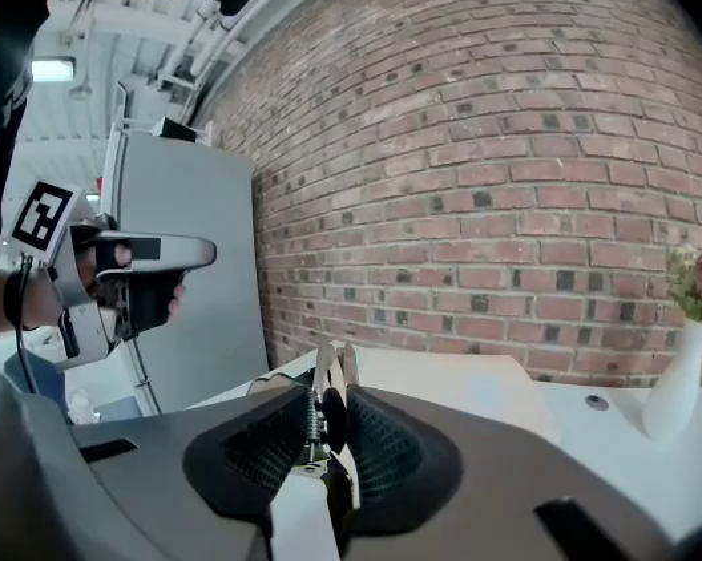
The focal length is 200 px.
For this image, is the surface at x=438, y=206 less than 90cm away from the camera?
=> Yes
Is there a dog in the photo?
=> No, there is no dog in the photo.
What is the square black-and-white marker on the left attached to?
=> A hand-held gripper device
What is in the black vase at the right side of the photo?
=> The vase is white, not black, and it holds a plant.
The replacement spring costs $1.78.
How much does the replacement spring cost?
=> The replacement spring costs $1.78.
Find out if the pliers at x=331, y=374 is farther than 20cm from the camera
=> No
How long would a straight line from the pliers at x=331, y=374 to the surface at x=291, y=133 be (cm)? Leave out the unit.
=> 92.7
